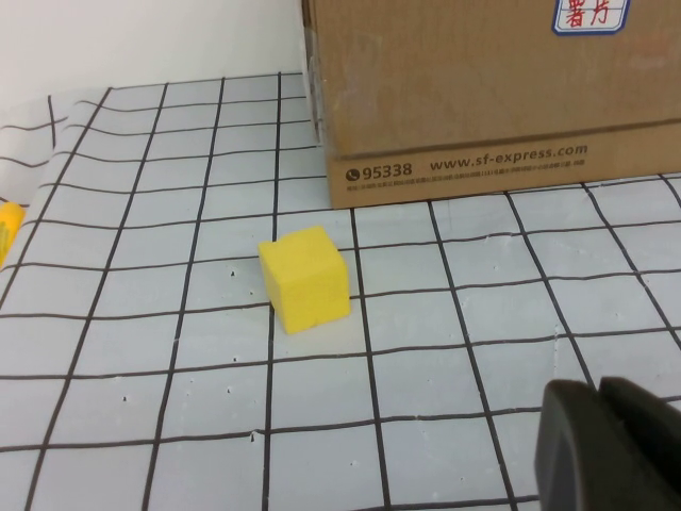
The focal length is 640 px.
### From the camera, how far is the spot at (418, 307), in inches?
Estimated at 13.4 inches.

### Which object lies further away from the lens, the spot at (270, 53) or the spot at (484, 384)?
It's the spot at (270, 53).

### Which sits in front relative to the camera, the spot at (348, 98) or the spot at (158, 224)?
The spot at (348, 98) is nearer.

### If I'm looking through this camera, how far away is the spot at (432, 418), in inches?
It's about 11.3 inches away.

